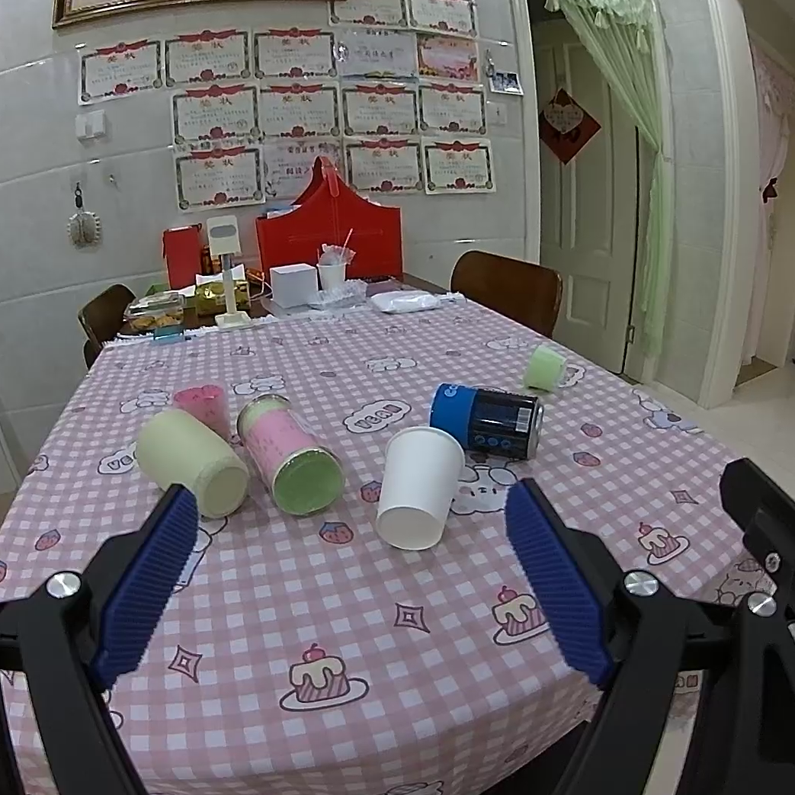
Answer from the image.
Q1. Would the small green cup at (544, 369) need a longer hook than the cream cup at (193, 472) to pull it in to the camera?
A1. Yes

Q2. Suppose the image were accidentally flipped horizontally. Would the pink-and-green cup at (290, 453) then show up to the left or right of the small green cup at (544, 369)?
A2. Right

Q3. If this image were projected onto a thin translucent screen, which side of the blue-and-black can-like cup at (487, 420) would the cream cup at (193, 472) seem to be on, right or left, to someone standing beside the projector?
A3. Left

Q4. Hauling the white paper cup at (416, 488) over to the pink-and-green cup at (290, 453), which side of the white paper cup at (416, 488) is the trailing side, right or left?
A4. Right

